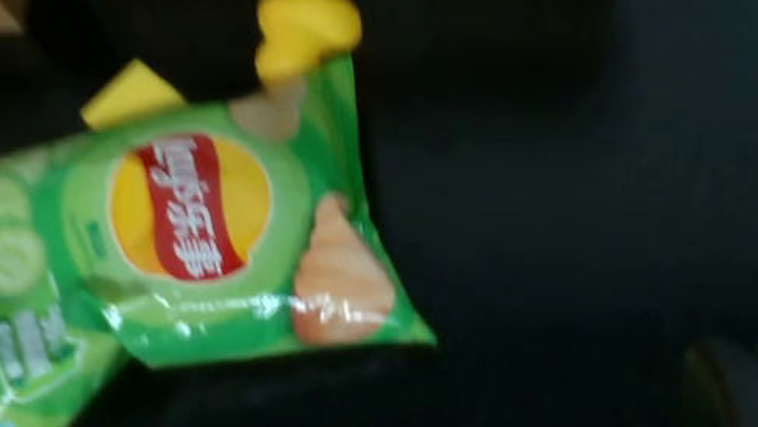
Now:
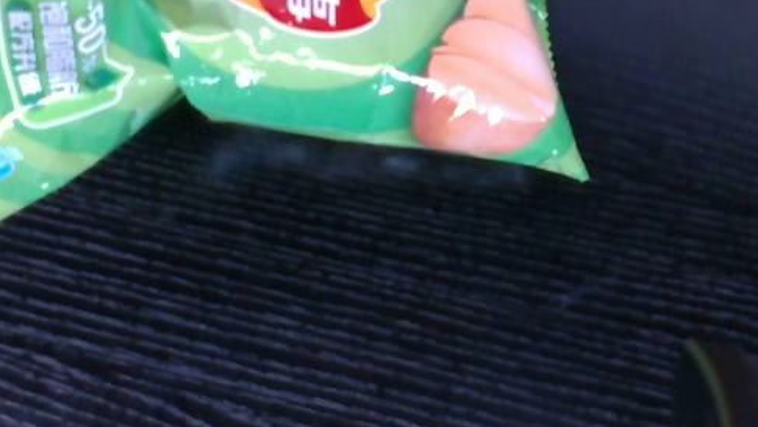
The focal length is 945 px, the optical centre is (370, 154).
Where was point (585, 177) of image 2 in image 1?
[435, 340]
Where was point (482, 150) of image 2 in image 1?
[351, 338]
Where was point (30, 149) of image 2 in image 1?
[21, 420]
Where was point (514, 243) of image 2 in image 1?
[404, 409]
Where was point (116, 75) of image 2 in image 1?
[74, 347]
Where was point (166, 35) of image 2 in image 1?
[106, 311]
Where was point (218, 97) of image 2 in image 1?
[151, 346]
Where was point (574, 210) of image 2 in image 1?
[440, 371]
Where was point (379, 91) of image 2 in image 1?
[263, 313]
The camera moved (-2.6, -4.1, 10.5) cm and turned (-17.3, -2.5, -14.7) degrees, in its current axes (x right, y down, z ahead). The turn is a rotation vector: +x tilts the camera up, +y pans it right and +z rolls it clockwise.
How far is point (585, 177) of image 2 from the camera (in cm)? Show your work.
Match in image 1: (435, 340)
Lens distortion: small
With the camera's turn undone = (435, 340) rotated by (17.3, 2.5, 14.7) degrees = (463, 71)
Parallax in x = 463 - 585 = -122 px
Pixels from centre = 463 - 370 = 93 px
Depth = (focal length * move right - pixels from centre * move ahead) / parallax = (945 * (-2.6) - 93 * 10.5) / (-122) = (-2457 - 976.5) / (-122) = -3433.5 / (-122) = 28.1 cm
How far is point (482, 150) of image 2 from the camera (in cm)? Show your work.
Match in image 1: (351, 338)
Lens distortion: small
With the camera's turn undone = (351, 338) rotated by (17.3, 2.5, 14.7) degrees = (383, 48)
Parallax in y = 48 - 150 = -102 px
Pixels from centre = 48 - 154 = -106 px
Depth = (focal length * move down - pixels from centre * move ahead) / parallax = (945 * (-4.1) - (-106) * 10.5) / (-102) = (-3874.5 - (-1113)) / (-102) = -2761.5 / (-102) = 27.1 cm
